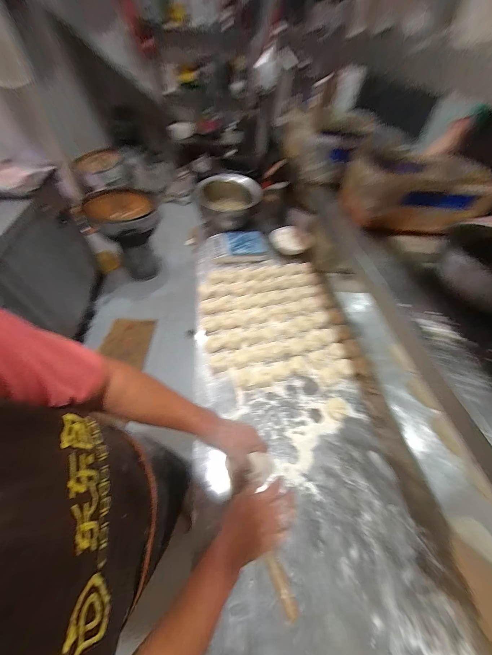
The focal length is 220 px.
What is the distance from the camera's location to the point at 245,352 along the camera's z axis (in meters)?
0.60

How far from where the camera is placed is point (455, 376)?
0.993 feet

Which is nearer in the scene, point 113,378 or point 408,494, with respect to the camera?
point 113,378

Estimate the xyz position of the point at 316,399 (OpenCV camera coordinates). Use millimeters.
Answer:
(183, 189, 569)

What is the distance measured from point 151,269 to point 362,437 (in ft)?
5.29

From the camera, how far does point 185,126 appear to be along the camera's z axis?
147.3cm

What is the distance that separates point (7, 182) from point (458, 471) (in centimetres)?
157.6

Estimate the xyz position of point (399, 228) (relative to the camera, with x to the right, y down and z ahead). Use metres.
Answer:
(0.348, -0.226, 0.496)

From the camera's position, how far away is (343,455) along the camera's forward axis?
49.8 centimetres

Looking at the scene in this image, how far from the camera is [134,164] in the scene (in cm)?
181.3

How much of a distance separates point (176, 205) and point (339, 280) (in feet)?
6.18

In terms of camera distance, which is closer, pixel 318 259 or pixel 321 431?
pixel 321 431

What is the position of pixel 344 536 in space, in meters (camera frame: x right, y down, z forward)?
(0.190, 0.402, 0.420)

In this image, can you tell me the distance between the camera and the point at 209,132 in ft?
5.16

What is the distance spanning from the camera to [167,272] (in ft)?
5.33

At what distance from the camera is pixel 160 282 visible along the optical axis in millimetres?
1615

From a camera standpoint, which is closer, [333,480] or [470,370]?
[470,370]

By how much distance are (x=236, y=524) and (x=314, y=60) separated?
121.3cm

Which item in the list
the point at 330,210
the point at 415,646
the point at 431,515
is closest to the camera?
the point at 415,646

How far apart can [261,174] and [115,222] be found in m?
0.81

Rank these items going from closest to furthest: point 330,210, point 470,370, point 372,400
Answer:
point 470,370, point 372,400, point 330,210

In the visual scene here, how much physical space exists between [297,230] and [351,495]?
0.87m

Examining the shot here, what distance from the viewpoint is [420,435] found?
0.53 metres
